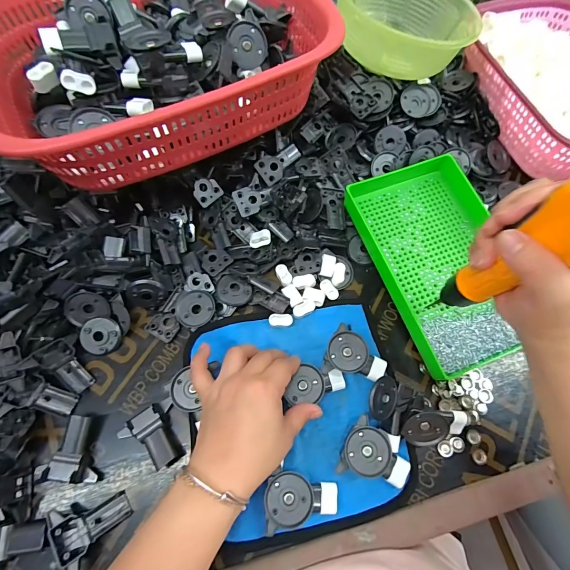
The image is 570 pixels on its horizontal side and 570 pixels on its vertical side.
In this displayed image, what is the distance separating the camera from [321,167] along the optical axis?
1.415 ft

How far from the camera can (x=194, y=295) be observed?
0.39 metres

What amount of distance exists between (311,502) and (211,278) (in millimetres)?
248

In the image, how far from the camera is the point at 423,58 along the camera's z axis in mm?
433

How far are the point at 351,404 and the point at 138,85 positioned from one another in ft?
1.28

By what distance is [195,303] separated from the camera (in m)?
0.38

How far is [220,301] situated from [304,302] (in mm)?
96

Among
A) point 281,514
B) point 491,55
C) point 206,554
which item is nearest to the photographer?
point 206,554

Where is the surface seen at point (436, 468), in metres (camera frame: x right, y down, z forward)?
(0.152, 0.182, 0.328)

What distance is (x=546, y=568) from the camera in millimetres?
451

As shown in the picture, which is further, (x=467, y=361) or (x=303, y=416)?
(x=467, y=361)

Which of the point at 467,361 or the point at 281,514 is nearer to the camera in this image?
the point at 281,514

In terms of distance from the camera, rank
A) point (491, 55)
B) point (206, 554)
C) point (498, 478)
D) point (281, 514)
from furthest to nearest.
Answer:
1. point (491, 55)
2. point (498, 478)
3. point (281, 514)
4. point (206, 554)

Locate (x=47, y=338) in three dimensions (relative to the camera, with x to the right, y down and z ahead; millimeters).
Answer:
(-244, 56, 358)

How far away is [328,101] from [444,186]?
18.4 cm

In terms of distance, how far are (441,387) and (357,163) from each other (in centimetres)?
30.1

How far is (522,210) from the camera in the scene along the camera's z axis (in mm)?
198

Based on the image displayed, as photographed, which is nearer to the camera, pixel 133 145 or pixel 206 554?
pixel 206 554

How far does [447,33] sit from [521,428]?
0.52 m

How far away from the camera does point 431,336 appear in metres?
0.36

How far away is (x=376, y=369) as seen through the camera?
35.2 centimetres

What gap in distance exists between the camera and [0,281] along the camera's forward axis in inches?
13.81

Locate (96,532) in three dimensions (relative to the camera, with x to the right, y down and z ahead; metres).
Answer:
(-0.167, 0.221, 0.307)
